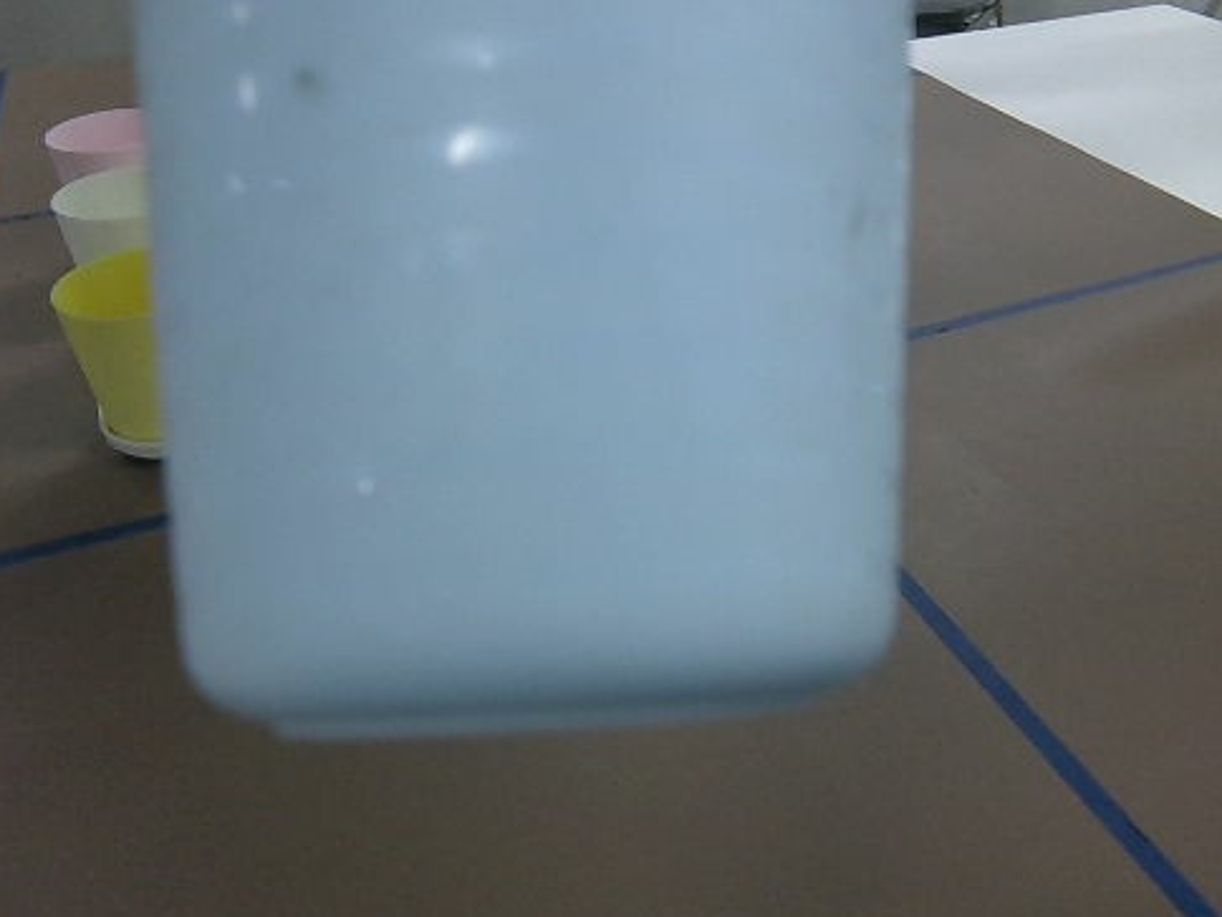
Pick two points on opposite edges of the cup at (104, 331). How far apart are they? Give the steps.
Real span ≈ 9.3 cm
Endpoints: (98, 261), (115, 447)
Span in pixels = √((115 - 98)² + (447 - 261)²) = 187 px
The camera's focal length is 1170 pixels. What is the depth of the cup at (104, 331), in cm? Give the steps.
Depth = focal length · real span / span in pixels = 1170 · 9.3 / 187 = 58.2 cm
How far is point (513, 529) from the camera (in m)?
0.093
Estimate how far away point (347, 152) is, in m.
0.094
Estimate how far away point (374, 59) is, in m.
0.093
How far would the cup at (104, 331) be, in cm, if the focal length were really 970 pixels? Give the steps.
Depth = focal length · real span / span in pixels = 970 · 9.3 / 187 = 48.2 cm
